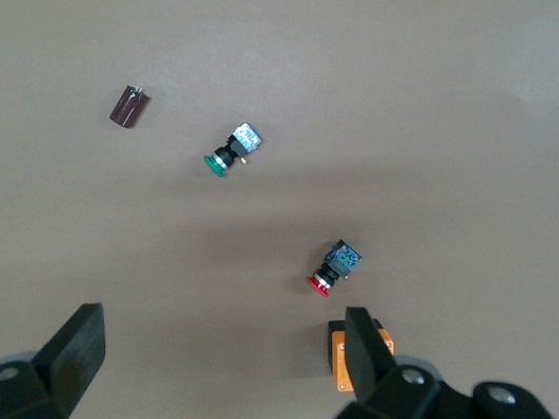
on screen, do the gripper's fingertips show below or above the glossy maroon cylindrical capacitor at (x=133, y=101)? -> In the picture, the gripper's fingertips are below the glossy maroon cylindrical capacitor at (x=133, y=101).
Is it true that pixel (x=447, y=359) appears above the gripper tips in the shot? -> No.
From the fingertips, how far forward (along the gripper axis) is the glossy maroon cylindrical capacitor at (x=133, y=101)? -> I'd say 39.3 centimetres.
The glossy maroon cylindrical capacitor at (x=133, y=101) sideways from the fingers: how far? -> Around 14.7 centimetres to the left.
